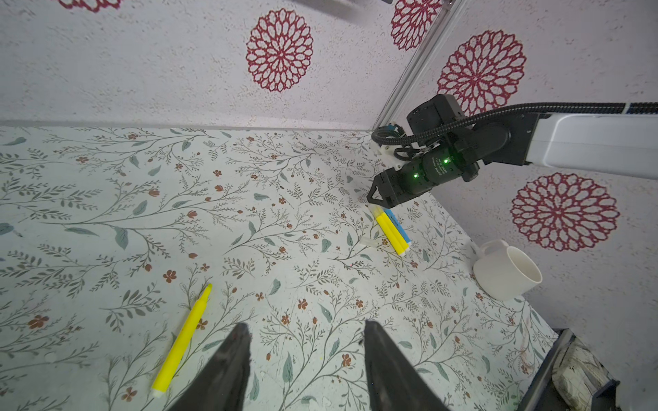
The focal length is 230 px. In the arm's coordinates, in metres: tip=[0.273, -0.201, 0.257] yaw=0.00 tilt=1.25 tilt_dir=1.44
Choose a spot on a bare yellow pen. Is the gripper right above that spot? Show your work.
Bare yellow pen: at (182, 338)
Spot straight below the gripper: (239, 398)
Error right in the image ≈ -0.079 m
Error up in the image ≈ 0.051 m
Image right, in the arm's axes = (cos(yaw), sin(yaw)) = (cos(0.00), sin(0.00)) = (1.000, 0.000)
Image up, in the arm's axes = (-sin(yaw), cos(yaw)) = (0.000, 1.000)
Move = error right * image right + error up * image up = -0.079 * (1.000, 0.000) + 0.051 * (0.000, 1.000) = (-0.079, 0.051) m
Target = tip + move = (0.273, -0.201) + (-0.079, 0.051) = (0.194, -0.150) m
Length of the move = sqrt((-0.079)^2 + 0.051^2) = 0.094 m
Lined up (within 0.02 m)? 0.094 >= 0.02, so no
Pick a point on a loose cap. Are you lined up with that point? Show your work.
Loose cap: at (370, 243)
Spot straight below the gripper: (239, 398)
Error right in the image ≈ 0.218 m
Error up in the image ≈ 0.247 m
Image right, in the arm's axes = (cos(yaw), sin(yaw)) = (cos(0.00), sin(0.00)) = (1.000, 0.000)
Image up, in the arm's axes = (-sin(yaw), cos(yaw)) = (0.000, 1.000)
Move = error right * image right + error up * image up = 0.218 * (1.000, 0.000) + 0.247 * (0.000, 1.000) = (0.218, 0.247) m
Target = tip + move = (0.273, -0.201) + (0.218, 0.247) = (0.491, 0.046) m
Length of the move = sqrt(0.218^2 + 0.247^2) = 0.329 m
Lined up (within 0.02 m)? 0.329 >= 0.02, so no
